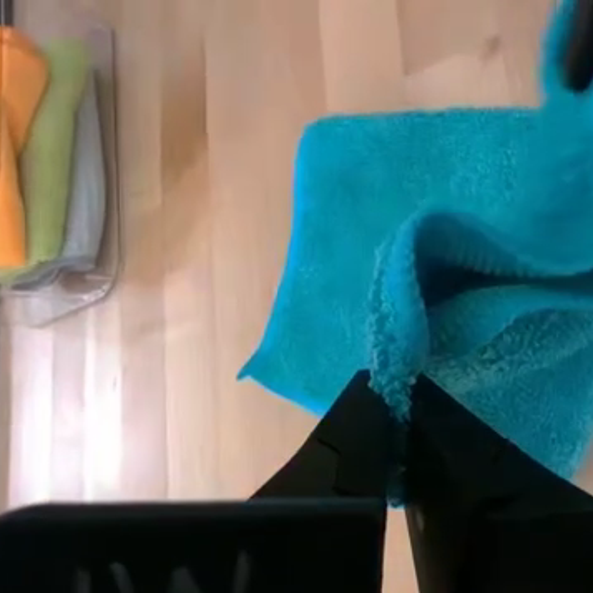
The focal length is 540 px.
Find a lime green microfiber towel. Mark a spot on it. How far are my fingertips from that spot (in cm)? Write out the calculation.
Where the fingertips would meet: pixel (398, 399), depth ≈ 11.0 cm
Lime green microfiber towel: pixel (50, 147), depth ≈ 36.6 cm
Ahead = object depth - fingertip depth = 36.6 - 11.0 = 25.6 cm
Right of the fingertips ≈ -21.4 cm
Down from the fingertips ≈ -12.8 cm
Total distance = sqrt(ahead^2 + right^2 + down^2) = sqrt(25.6^2 + (-21.4)^2 + (-12.8)^2) = 35.7 cm
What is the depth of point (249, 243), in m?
0.308
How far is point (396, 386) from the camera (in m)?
0.091
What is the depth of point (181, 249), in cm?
34.4
